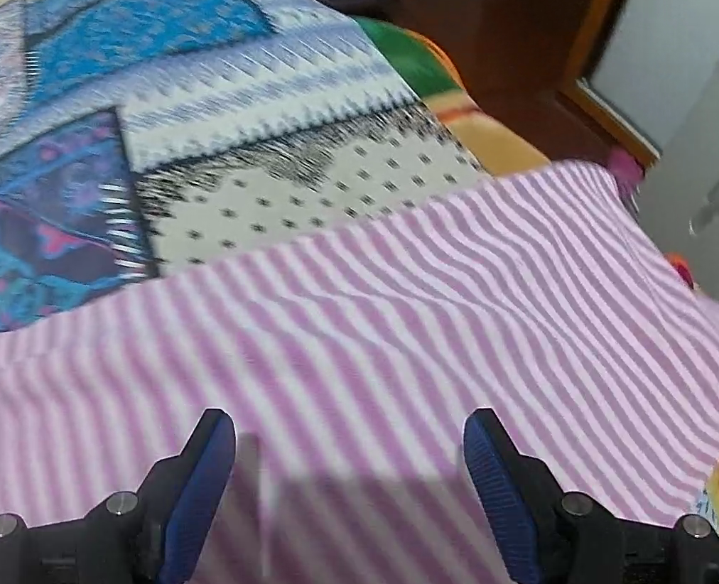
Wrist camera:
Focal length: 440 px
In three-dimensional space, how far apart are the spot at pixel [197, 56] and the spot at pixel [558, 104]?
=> 1.191 metres
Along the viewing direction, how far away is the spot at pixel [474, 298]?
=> 0.214 metres
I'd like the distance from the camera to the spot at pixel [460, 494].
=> 0.147 metres
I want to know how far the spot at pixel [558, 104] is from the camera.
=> 1.152 metres
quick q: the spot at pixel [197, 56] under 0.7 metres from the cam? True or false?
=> True
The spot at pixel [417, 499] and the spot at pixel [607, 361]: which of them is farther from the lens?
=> The spot at pixel [607, 361]
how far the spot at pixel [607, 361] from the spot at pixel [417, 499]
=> 0.133 metres
